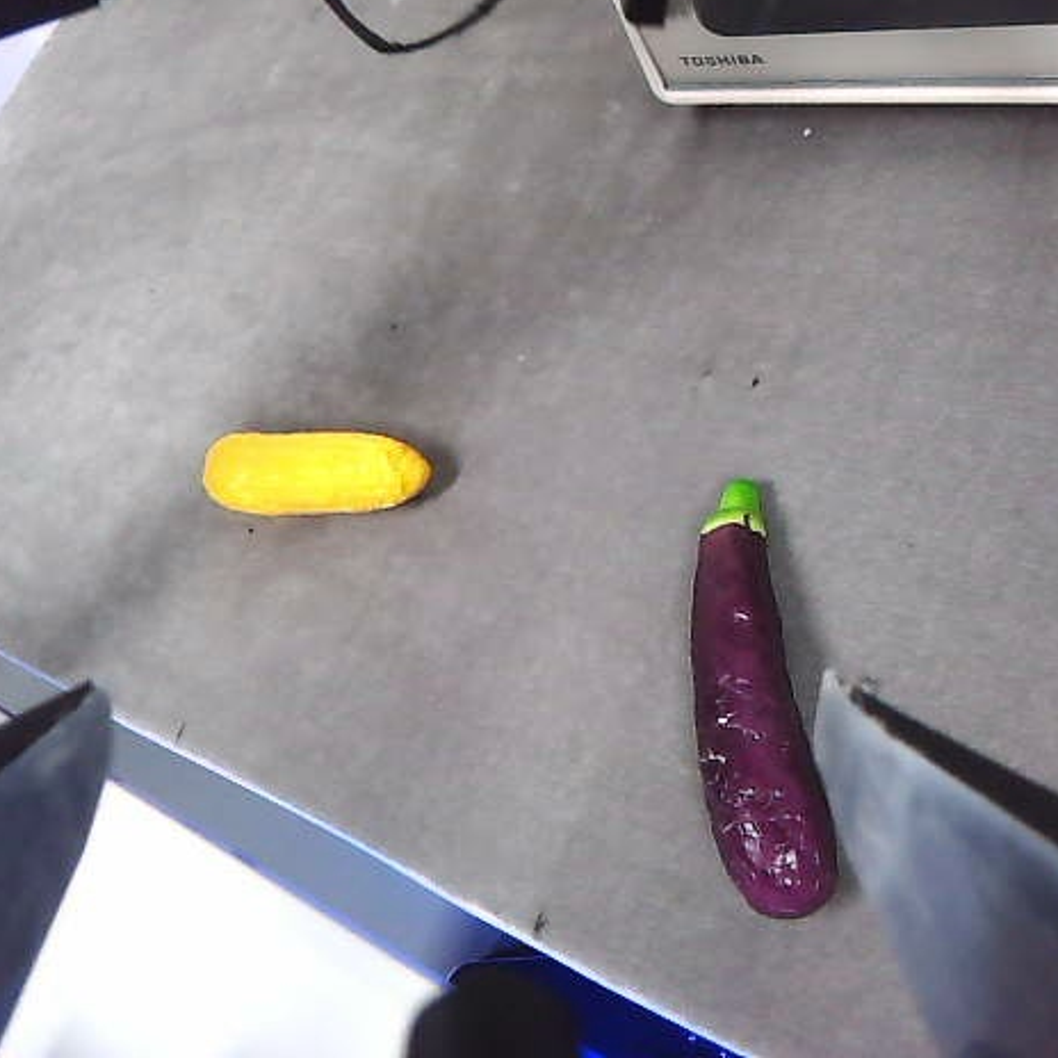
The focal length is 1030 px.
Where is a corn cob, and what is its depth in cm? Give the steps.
Location: (315, 473)
Edge pixels: (318, 432), (318, 514)
Apparent size = 514 - 432 = 82 px
Actual size: about 4.1 cm
Depth = focal length * actual size / apparent size = 1030 * 4.1 / 82 = 51.5 cm
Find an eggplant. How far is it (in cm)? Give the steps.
Location: (760, 701)
Edge pixels: (707, 520), (790, 918)
Apparent size = sqrt((790 - 707)^2 + (918 - 520)^2) = 407 px
Actual size: about 15.3 cm
Depth = focal length * actual size / apparent size = 1030 * 15.3 / 407 = 38.7 cm
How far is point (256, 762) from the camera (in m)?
0.493
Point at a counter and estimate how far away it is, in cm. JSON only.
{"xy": [486, 258], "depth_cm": 56.3}
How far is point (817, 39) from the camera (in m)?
0.444
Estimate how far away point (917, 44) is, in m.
0.425
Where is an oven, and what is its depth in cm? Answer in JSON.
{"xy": [908, 28], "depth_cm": 42.0}
